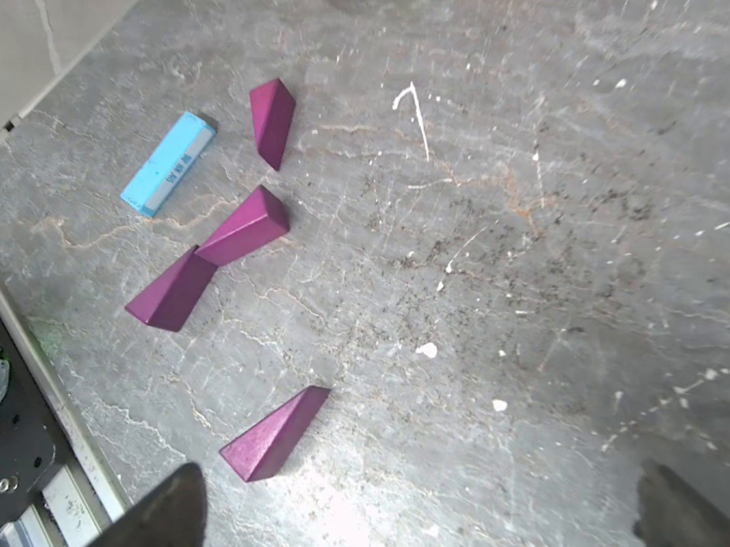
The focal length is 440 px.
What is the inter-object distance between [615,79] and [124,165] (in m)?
0.412

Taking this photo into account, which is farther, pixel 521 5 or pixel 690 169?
pixel 521 5

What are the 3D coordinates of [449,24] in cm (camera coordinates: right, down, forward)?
(7.1, -19.3, 34.0)

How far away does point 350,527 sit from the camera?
26.2 cm

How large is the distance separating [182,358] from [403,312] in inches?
6.34

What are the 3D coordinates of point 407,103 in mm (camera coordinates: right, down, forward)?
(34, -124, 331)

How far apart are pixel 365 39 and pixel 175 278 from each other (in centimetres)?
23.3

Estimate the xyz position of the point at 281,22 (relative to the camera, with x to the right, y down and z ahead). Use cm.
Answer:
(-7.6, -22.0, 40.8)

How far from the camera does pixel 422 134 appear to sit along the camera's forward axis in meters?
0.319

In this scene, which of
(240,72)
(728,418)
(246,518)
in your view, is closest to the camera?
(728,418)

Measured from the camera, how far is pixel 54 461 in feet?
1.109

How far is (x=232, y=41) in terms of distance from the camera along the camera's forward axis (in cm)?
42.3

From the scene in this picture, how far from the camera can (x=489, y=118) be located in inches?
11.89

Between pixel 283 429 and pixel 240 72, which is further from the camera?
pixel 240 72

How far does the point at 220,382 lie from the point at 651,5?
397 millimetres

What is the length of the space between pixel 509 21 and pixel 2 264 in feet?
1.544

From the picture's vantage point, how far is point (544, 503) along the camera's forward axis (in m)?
0.228

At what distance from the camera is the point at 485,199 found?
11.24 inches

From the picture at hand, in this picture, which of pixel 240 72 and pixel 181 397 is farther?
pixel 240 72

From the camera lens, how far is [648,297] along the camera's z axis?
23.3 cm

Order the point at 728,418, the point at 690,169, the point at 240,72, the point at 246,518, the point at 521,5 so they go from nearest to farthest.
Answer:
the point at 728,418 → the point at 690,169 → the point at 246,518 → the point at 521,5 → the point at 240,72

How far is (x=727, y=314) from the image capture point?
8.50 inches

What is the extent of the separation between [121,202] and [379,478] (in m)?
0.306
